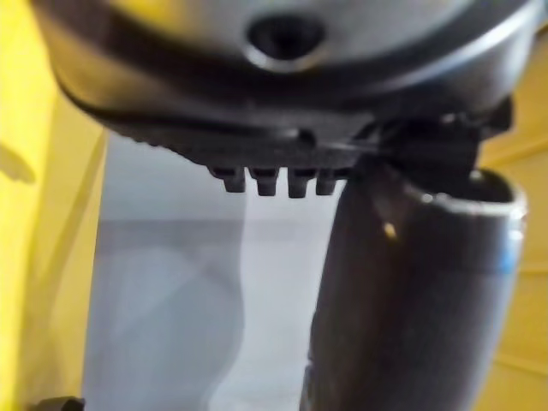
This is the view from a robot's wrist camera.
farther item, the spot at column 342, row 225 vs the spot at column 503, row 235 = the spot at column 342, row 225
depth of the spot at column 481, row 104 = 5.1 centimeters
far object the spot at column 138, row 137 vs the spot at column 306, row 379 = the spot at column 306, row 379
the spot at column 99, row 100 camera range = 5.0 centimeters
